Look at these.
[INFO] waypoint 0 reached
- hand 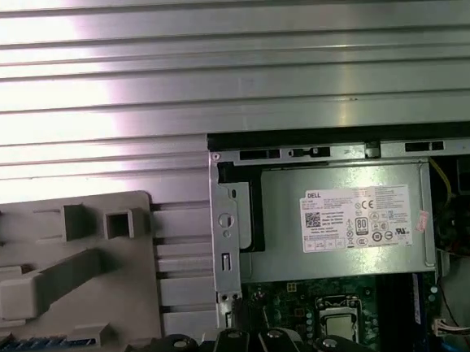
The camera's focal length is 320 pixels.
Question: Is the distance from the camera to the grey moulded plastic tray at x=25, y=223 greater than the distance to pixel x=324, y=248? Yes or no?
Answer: Yes.

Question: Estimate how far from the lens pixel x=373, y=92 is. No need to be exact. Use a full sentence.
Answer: The z-distance from the camera to pixel x=373, y=92 is 394 mm.

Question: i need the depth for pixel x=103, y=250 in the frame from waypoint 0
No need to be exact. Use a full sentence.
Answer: The photo places pixel x=103, y=250 in the frame from waypoint 0 at a depth of 361 mm.

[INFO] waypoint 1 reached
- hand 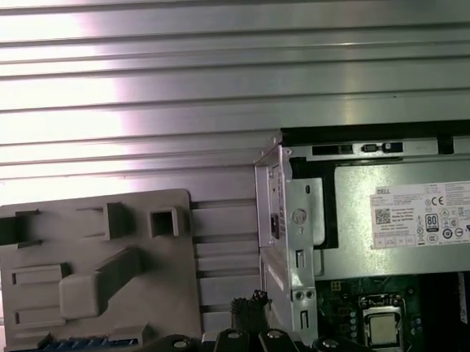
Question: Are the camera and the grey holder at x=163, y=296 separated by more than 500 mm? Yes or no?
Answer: No.

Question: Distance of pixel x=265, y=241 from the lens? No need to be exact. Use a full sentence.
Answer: The estimated depth of pixel x=265, y=241 from the camera is 357 mm.

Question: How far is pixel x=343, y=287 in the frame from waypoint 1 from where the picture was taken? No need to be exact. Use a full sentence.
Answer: Pixel x=343, y=287 in the frame from waypoint 1 sits 356 mm from the camera.

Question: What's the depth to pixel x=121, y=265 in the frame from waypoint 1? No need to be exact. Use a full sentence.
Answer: Pixel x=121, y=265 in the frame from waypoint 1 is at a depth of 298 mm.

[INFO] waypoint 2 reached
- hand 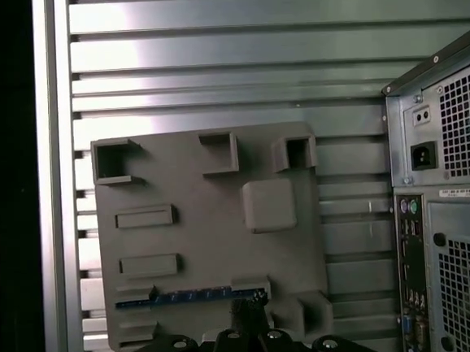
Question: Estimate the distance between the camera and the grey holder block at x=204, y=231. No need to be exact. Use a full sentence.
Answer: From the lens, the grey holder block at x=204, y=231 is about 311 mm away.

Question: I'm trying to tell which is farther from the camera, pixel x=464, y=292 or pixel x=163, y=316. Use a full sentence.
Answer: Between pixel x=464, y=292 and pixel x=163, y=316, the one lying at greater depth is pixel x=163, y=316.

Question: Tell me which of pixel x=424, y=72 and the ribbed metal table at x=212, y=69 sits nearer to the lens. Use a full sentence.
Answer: Checking pixel x=424, y=72 against the ribbed metal table at x=212, y=69, the one with less depth is pixel x=424, y=72.

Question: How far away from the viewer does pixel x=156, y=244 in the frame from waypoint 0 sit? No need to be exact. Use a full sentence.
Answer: Along the camera's viewing axis, pixel x=156, y=244 in the frame from waypoint 0 is 373 mm out.

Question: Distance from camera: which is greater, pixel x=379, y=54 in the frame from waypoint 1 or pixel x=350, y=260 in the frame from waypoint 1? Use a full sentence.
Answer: Of the pair pixel x=379, y=54 in the frame from waypoint 1 and pixel x=350, y=260 in the frame from waypoint 1, the one farther out is pixel x=379, y=54 in the frame from waypoint 1.

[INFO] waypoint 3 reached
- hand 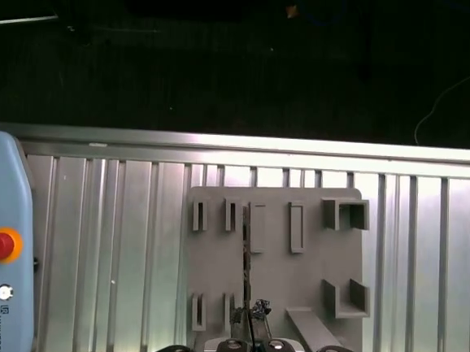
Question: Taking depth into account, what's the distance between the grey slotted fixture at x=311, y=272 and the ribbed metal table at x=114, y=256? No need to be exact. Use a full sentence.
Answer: The 3D distance between the grey slotted fixture at x=311, y=272 and the ribbed metal table at x=114, y=256 comes to 233 mm.

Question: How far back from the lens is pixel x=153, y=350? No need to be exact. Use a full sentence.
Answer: The estimated depth of pixel x=153, y=350 from the camera is 369 mm.

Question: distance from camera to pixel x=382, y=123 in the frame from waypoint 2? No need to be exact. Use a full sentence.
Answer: Pixel x=382, y=123 in the frame from waypoint 2 is at a depth of 333 mm.

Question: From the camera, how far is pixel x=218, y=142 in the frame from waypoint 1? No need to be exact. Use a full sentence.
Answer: The distance between the lens and pixel x=218, y=142 in the frame from waypoint 1 is 374 mm.

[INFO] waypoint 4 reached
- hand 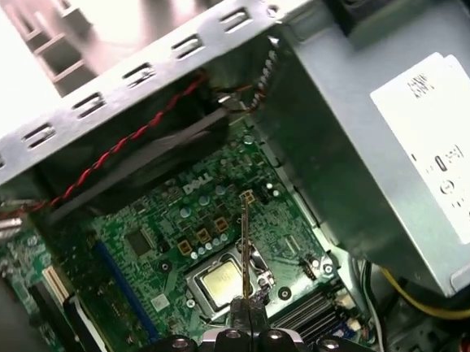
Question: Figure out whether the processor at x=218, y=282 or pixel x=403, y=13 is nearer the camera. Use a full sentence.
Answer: Of the two, pixel x=403, y=13 and the processor at x=218, y=282, the one nearest the camera is pixel x=403, y=13.

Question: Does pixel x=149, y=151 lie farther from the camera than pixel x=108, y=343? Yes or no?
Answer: No.

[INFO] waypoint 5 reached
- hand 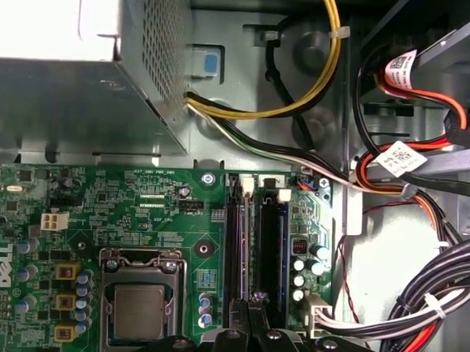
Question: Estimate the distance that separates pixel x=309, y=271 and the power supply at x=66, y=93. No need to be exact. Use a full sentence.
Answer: Taking depth into account, pixel x=309, y=271 and the power supply at x=66, y=93 are 165 mm apart.

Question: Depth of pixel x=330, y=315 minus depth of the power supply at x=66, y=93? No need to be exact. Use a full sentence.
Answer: Along the depth axis, pixel x=330, y=315 lies beyond the power supply at x=66, y=93 by 97 mm.

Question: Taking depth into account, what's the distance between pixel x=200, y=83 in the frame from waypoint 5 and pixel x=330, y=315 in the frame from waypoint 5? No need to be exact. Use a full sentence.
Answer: From pixel x=200, y=83 in the frame from waypoint 5 to pixel x=330, y=315 in the frame from waypoint 5 it is 163 mm.

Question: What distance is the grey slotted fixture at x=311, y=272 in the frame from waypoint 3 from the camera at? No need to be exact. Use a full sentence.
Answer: The estimated depth of the grey slotted fixture at x=311, y=272 in the frame from waypoint 3 from the camera is 376 mm.

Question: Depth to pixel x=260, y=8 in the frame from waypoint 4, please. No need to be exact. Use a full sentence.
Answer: The photo places pixel x=260, y=8 in the frame from waypoint 4 at a depth of 129 mm.

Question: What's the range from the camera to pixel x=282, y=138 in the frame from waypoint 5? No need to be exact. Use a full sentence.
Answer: The distance from the camera to pixel x=282, y=138 in the frame from waypoint 5 is 215 mm.

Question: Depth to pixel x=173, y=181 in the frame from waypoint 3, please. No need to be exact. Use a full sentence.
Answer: Pixel x=173, y=181 in the frame from waypoint 3 is at a depth of 384 mm.

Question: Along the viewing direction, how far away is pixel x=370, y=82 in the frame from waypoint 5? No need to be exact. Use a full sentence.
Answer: Measured from the camera, pixel x=370, y=82 in the frame from waypoint 5 is 190 mm away.

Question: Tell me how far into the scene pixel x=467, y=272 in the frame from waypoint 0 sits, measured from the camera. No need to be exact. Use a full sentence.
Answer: From the lens, pixel x=467, y=272 in the frame from waypoint 0 is about 383 mm away.

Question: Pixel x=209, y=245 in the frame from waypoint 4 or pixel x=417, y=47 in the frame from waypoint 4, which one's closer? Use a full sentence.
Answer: Of pixel x=417, y=47 in the frame from waypoint 4 and pixel x=209, y=245 in the frame from waypoint 4, the one in front from the camera's view is pixel x=417, y=47 in the frame from waypoint 4.

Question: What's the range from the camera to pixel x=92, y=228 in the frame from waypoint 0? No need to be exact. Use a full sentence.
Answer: The distance between the lens and pixel x=92, y=228 in the frame from waypoint 0 is 362 mm.

